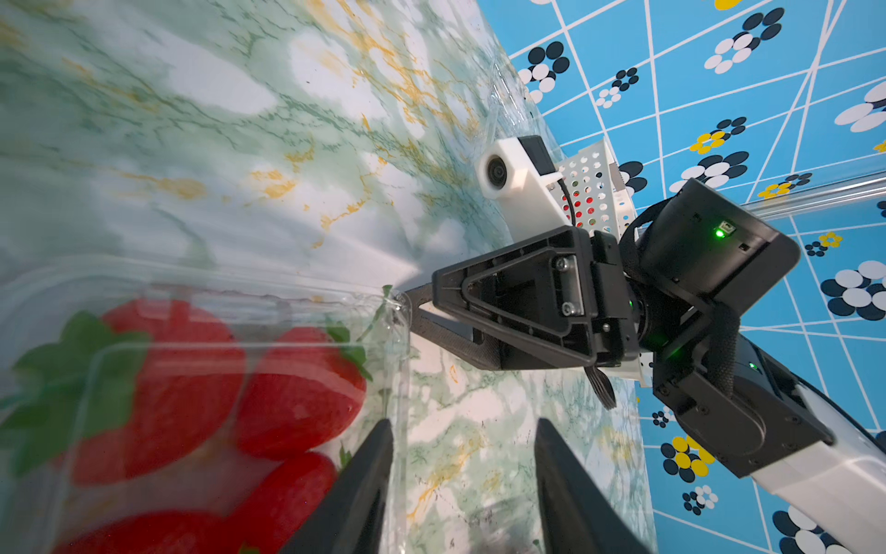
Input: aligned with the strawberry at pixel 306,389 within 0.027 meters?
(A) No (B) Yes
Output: A
